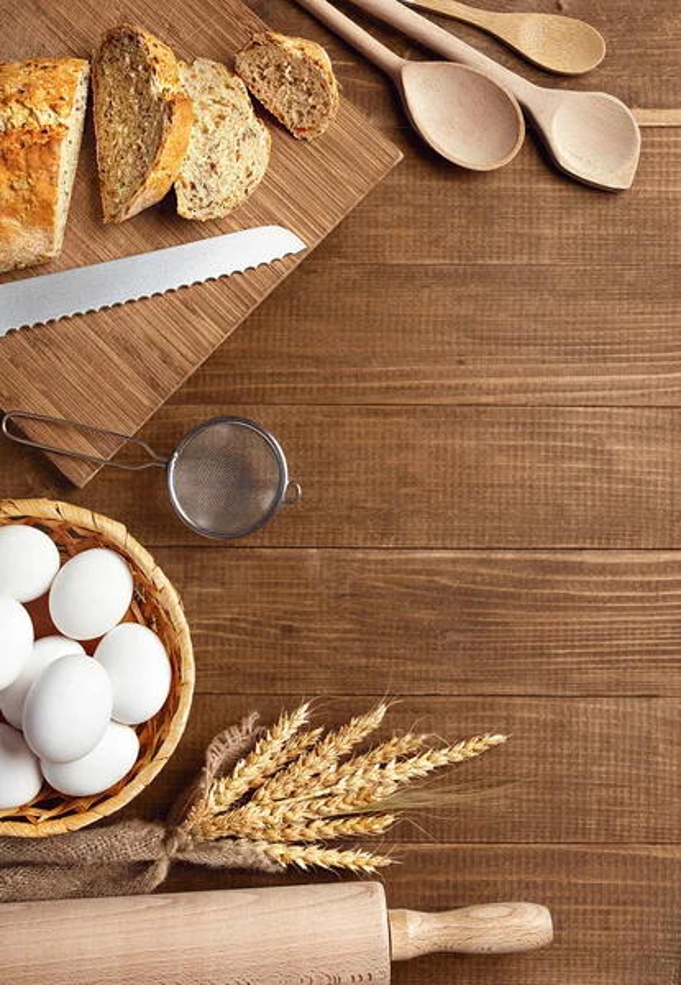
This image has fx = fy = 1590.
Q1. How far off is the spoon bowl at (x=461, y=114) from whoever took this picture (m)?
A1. 0.915 m

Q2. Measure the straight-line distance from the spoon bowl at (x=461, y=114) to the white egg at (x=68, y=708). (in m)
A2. 0.406 m

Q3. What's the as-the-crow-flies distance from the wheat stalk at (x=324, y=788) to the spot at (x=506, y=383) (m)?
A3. 0.252 m

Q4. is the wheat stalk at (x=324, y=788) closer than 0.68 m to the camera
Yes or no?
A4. no

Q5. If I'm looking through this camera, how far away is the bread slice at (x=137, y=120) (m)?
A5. 0.869 m

